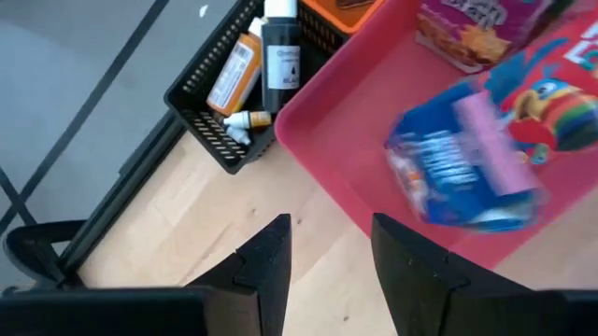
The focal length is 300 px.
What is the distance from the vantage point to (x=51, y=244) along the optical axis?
0.388 metres

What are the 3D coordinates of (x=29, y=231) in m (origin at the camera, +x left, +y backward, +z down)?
(0.349, -0.384, 0.078)

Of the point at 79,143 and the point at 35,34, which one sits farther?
the point at 35,34

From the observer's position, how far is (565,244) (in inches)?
9.40

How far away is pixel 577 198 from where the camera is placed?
0.597 feet

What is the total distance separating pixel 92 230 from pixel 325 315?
0.945 ft

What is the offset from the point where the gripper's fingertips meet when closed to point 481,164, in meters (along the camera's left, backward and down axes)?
(-0.081, -0.042, -0.022)

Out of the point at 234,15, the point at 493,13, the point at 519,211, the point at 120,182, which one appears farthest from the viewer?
the point at 120,182

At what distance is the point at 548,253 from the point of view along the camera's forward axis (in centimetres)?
24.2

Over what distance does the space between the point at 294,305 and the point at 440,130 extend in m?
0.225

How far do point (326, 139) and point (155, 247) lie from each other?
235mm

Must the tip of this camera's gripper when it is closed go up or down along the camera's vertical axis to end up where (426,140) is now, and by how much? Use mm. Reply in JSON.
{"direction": "up", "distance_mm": 35}

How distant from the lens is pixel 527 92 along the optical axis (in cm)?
19.3

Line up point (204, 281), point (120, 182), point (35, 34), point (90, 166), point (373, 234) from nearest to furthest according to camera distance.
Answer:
point (204, 281) < point (373, 234) < point (120, 182) < point (90, 166) < point (35, 34)

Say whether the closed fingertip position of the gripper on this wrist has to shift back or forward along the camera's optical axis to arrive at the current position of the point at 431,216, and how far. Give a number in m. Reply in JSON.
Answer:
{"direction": "forward", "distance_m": 0.050}

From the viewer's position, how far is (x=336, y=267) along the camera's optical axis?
290 millimetres

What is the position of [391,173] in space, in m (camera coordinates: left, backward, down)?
(-0.084, -0.279, 0.002)

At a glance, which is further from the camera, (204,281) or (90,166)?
(90,166)

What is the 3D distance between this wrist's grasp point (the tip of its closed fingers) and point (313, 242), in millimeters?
195

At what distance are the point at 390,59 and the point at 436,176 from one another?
0.165 metres

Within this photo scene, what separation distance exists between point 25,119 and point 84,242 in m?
1.834

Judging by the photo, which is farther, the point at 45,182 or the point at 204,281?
the point at 45,182

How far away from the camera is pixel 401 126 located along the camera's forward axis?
0.162 metres

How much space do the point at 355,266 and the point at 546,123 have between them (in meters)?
0.186

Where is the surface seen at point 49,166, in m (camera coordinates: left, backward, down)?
(1.320, -1.570, -0.024)

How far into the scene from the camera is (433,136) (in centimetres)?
15.8

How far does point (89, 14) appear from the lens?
1.548 meters
